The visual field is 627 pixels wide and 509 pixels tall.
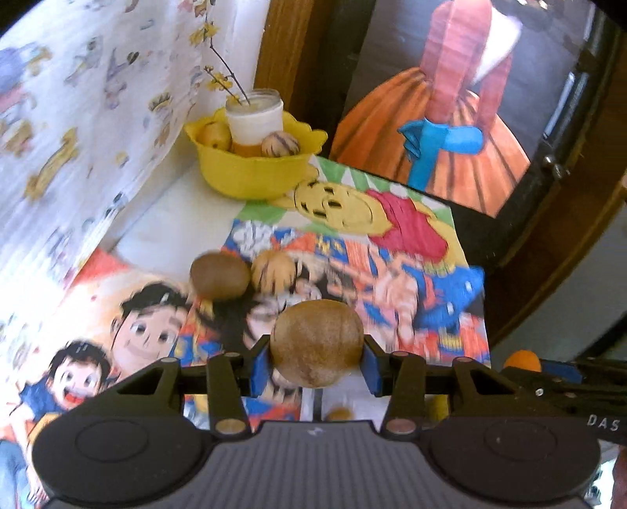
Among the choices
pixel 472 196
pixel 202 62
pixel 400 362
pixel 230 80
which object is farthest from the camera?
pixel 472 196

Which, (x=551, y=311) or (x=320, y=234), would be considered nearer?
(x=320, y=234)

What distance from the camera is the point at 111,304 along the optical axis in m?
0.26

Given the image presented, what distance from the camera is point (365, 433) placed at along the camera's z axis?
5.6 cm

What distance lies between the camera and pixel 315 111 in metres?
0.69

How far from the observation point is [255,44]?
398mm

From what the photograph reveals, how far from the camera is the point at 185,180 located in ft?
1.42

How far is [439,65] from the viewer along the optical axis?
21.36 inches

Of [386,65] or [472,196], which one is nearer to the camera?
[386,65]

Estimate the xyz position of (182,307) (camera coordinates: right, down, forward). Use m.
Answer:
(-0.142, 0.038, 0.285)

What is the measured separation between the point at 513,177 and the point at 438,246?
0.54 metres

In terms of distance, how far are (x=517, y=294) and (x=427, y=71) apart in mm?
746

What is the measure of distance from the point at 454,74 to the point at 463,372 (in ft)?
2.53

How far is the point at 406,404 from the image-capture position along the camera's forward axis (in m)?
0.07

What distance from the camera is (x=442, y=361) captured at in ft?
1.02

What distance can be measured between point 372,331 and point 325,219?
201 millimetres

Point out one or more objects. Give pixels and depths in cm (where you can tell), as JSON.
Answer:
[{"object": "yellow bowl", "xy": [251, 172], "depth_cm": 36.5}, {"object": "white jar", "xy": [255, 121], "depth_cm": 34.3}, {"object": "round brown fruit", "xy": [316, 343], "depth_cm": 12.5}, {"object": "cartoon-print mat", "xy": [412, 251]}, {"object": "striped tan fruit", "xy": [273, 270], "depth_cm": 29.8}, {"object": "yellow fruit", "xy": [214, 135], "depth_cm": 37.1}]

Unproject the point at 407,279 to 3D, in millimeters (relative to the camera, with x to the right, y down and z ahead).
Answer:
(122, 11, 376)
